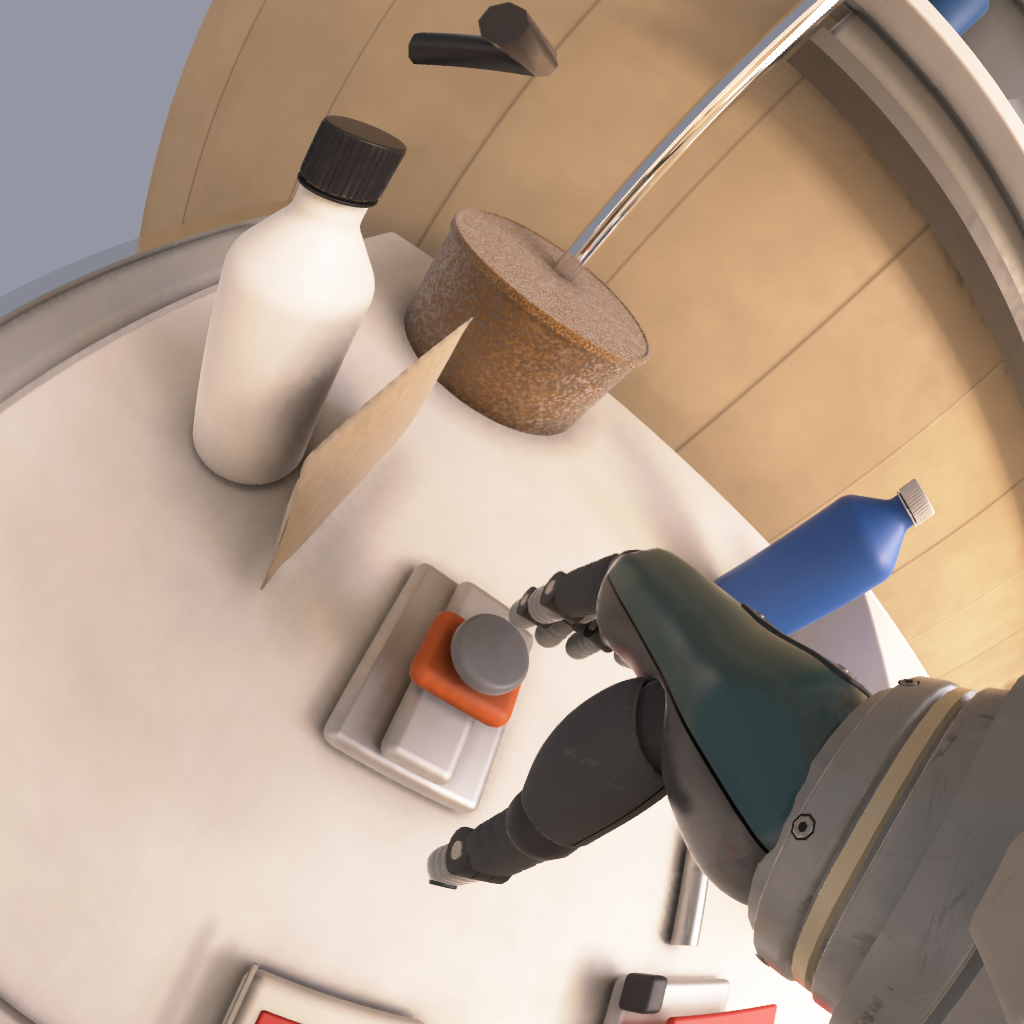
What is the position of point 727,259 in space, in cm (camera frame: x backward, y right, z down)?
(-60.6, 33.3, -39.0)

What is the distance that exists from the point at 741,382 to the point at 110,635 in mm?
860

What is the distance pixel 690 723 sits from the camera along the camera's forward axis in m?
0.074

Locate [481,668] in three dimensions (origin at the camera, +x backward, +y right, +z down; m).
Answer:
(-0.224, -0.015, 0.077)

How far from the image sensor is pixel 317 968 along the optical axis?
14.1 cm

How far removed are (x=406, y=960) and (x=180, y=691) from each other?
187 millimetres

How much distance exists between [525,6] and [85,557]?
2.819 ft

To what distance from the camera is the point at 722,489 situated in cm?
86.0

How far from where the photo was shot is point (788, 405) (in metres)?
0.717

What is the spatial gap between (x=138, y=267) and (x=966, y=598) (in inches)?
66.14

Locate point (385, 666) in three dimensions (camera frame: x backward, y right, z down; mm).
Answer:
(-253, -72, 88)

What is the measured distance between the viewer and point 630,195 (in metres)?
0.397

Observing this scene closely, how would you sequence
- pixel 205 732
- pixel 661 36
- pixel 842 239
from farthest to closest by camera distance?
1. pixel 842 239
2. pixel 661 36
3. pixel 205 732

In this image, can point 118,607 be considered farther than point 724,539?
No

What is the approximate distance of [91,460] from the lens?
0.213m

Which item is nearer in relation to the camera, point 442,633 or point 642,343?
point 442,633

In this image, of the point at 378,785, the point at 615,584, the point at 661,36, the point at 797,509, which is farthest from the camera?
the point at 797,509

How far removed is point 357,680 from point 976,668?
5.682 feet

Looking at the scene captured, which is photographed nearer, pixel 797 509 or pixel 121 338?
pixel 121 338

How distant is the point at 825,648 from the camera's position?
0.494 metres

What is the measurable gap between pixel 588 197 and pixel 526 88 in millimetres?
209

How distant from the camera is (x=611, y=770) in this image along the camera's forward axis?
85 millimetres

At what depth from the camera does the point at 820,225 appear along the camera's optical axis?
1.700 ft
